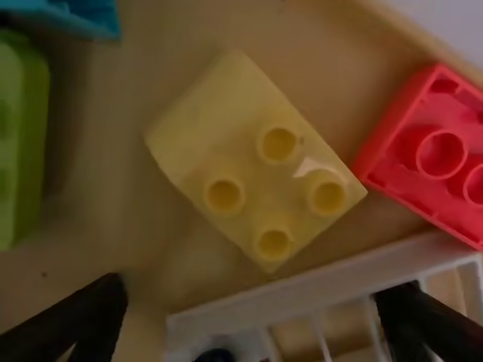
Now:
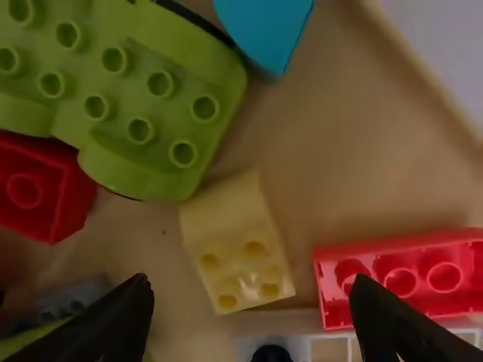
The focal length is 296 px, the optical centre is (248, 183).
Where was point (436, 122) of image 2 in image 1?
[334, 32]
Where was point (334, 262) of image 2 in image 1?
moved
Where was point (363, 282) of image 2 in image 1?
on the gripper
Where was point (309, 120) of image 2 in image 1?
[161, 82]
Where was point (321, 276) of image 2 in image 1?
moved
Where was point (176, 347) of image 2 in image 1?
out of view
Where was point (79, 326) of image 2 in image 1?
on the gripper
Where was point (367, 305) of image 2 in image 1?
on the gripper
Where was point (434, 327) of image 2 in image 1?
on the gripper
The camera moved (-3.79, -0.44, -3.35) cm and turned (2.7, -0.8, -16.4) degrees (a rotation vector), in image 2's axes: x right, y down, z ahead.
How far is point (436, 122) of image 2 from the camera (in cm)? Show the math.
In image 1: (334, 32)
Lens distortion: small
Without the rotation = (334, 32) rotated by (-2.7, 0.8, 16.4) degrees = (373, 79)
Disparity in x = 373 − 436 = -63 px
Pixels from centre = 373 − 248 = 125 px
Depth = (focal length × move right − pixels from centre × move ahead) ÷ disparity = (296 × (-3.79) − 125 × (-3.35)) ÷ (-63) = (-1121.84 − (-418.75)) ÷ (-63) = -703.09 ÷ (-63) = 11.2 cm
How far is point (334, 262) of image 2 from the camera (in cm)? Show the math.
In image 1: it moved, so can't triangulate
Depth by eye ≈ 11.3 cm
